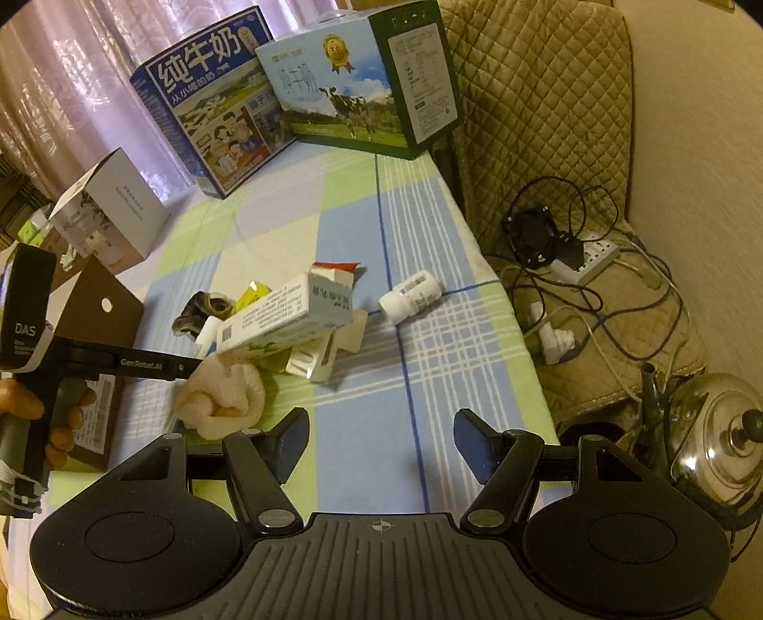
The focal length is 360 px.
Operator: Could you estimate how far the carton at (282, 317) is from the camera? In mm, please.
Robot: 219 mm
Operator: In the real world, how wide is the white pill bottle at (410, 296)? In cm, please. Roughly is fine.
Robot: 3 cm
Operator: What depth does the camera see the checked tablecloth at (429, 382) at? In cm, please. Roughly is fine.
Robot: 26 cm
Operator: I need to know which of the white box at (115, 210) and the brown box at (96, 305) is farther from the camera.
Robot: The white box
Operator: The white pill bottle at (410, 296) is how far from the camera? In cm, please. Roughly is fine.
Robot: 28 cm
